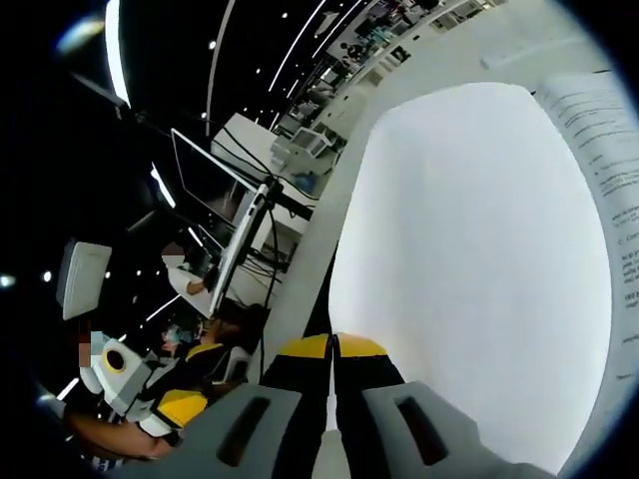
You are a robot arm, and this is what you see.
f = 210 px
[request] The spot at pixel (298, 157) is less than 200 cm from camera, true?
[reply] No
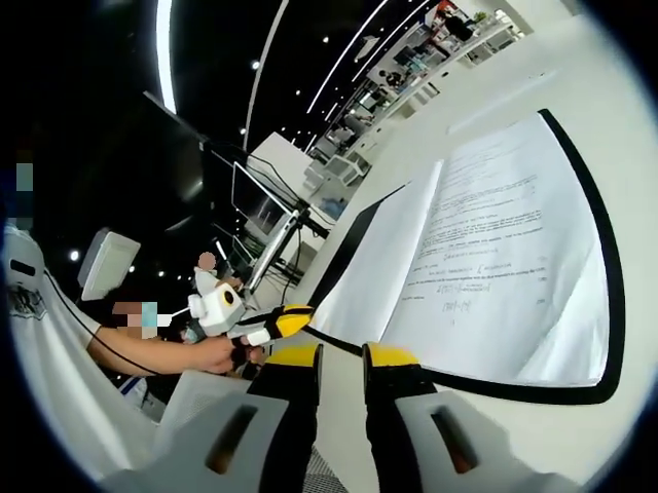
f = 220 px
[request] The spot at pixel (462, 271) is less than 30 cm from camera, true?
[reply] Yes
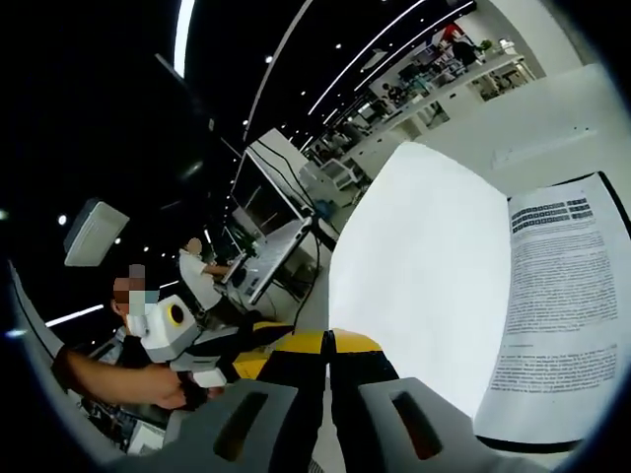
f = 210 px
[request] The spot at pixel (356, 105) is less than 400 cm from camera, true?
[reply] No
